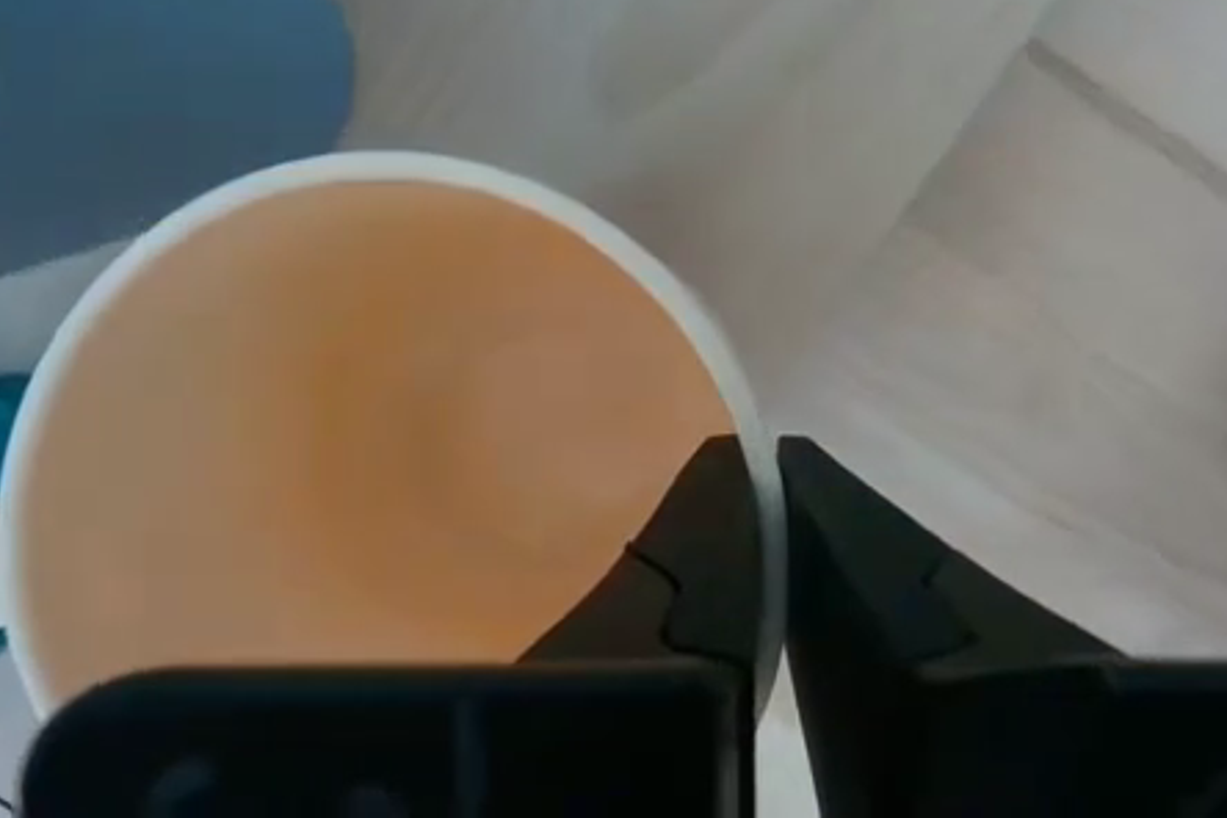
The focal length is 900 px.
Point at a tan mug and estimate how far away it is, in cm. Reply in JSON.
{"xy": [388, 385], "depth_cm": 14.6}
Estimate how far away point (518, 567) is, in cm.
15.5
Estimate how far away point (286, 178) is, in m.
0.099
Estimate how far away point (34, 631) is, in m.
0.099
